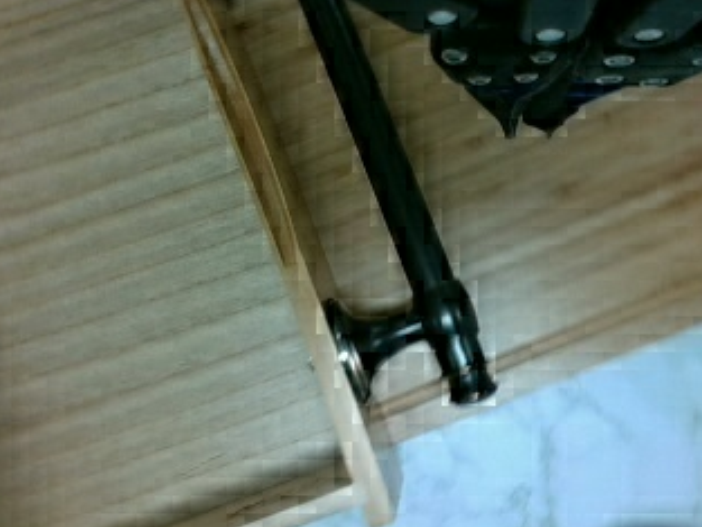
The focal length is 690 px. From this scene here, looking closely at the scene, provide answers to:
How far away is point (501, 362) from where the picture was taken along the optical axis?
1.234ft

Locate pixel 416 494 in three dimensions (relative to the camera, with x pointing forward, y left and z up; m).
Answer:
(0.387, -0.036, -0.129)

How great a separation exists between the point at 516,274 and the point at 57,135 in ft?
0.904

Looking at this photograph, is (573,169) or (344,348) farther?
(573,169)

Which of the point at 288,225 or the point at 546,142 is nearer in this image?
the point at 288,225

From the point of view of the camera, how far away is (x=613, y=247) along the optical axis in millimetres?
374

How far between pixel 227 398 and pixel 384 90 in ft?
0.638

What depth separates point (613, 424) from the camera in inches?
14.93

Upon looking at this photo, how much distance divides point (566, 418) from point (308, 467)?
145mm

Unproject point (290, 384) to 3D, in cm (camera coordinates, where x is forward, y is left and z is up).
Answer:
(38.5, 3.3, -6.7)

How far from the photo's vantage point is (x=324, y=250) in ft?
1.300

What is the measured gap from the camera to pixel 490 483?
1.259 feet

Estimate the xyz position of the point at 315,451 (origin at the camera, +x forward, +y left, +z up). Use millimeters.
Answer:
(380, 19, -102)

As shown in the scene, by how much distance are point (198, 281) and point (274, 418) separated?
3.45 inches

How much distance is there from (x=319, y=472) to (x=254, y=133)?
176mm

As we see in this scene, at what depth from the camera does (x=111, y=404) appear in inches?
15.57

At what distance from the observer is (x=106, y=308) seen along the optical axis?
1.313 feet

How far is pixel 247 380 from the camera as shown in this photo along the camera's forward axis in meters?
0.388

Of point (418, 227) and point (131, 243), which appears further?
point (131, 243)

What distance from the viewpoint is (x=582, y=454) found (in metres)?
0.380

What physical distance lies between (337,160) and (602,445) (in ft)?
0.717
